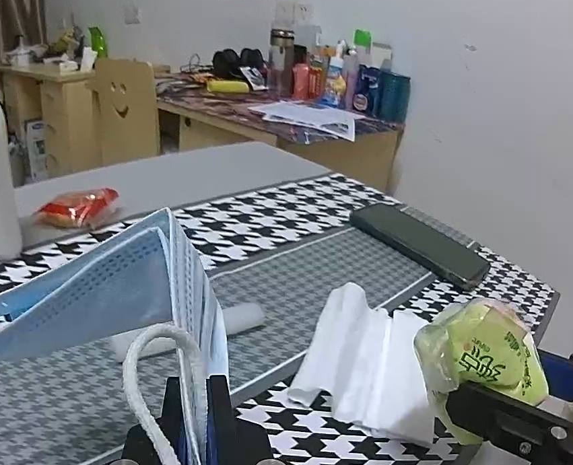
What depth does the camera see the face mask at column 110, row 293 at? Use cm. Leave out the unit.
13.9
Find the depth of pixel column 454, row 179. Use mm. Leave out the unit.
1156
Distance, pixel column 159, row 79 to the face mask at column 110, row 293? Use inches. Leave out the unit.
51.9
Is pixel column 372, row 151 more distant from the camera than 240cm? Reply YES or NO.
NO
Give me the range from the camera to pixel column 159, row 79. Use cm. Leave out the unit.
128.8
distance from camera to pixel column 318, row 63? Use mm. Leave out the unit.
1249
